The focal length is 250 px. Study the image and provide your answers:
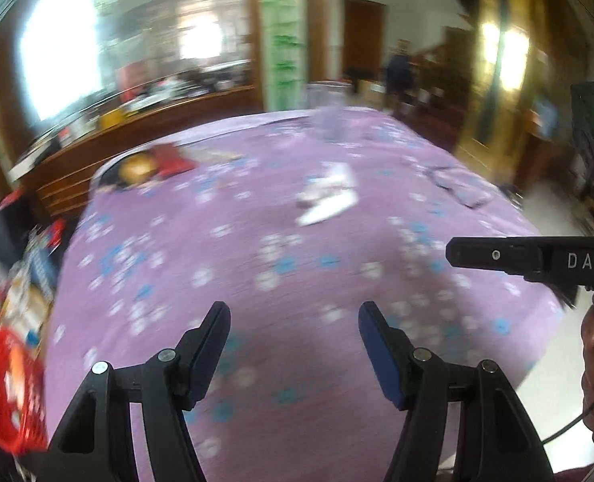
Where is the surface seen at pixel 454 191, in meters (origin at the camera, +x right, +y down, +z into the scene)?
(0.321, -0.102, 0.423)

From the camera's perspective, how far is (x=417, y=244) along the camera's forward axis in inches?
12.87

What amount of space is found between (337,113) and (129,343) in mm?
602

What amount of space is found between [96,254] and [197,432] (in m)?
0.33

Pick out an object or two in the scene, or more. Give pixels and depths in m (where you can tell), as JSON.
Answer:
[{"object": "red basket", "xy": [8, 395]}, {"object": "purple flowered bedspread", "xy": [256, 279], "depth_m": 0.291}]

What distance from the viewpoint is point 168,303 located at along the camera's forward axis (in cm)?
26.3

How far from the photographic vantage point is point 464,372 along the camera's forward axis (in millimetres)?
65

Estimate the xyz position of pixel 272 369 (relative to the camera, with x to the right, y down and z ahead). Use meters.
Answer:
(-0.023, 0.124, 0.214)

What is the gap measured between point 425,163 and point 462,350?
438 millimetres

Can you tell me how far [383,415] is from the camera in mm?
173

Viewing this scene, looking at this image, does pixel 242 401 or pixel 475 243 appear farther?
pixel 242 401

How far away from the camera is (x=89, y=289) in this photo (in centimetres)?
26.5

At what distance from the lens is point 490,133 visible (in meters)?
1.36

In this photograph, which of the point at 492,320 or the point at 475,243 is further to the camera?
the point at 492,320

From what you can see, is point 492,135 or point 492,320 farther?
point 492,135

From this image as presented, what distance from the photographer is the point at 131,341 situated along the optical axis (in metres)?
0.22

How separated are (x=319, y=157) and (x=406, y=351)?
0.49 m

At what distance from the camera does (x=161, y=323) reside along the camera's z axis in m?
0.24
